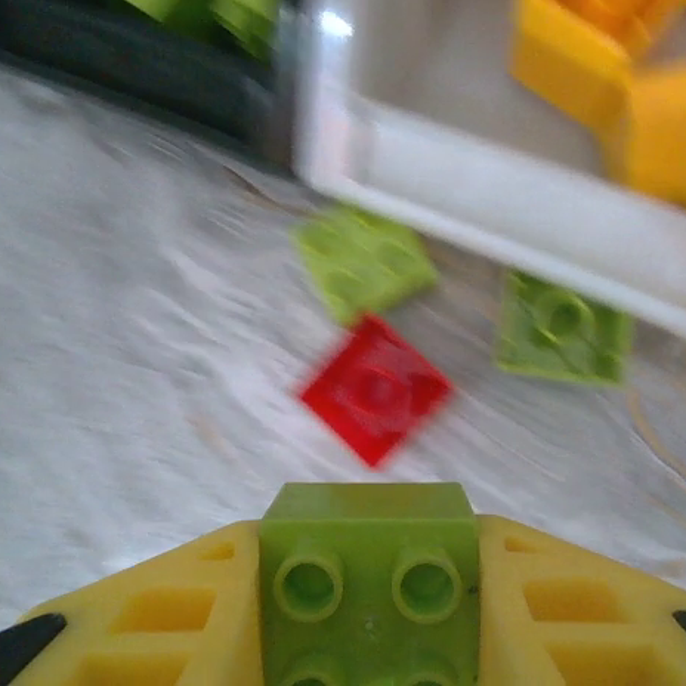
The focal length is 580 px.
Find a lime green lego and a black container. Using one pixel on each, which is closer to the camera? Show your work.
Lime green lego: pixel (370, 566), depth ≈ 7.6 cm
Black container: pixel (49, 27), depth ≈ 16.6 cm
Compare the depths: 7.6 < 16.6
Answer: lime green lego
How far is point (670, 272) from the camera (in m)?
0.133
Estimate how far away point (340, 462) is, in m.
0.179
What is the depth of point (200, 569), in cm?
7.5
